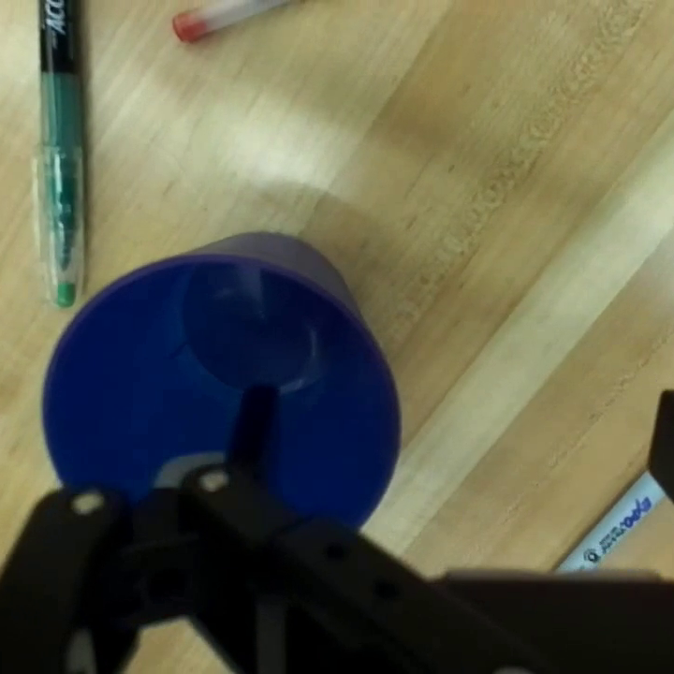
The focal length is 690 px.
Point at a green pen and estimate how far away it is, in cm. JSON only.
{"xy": [62, 178], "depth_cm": 22.9}
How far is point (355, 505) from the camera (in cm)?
17.6
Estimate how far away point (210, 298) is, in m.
0.247
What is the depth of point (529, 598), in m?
0.090
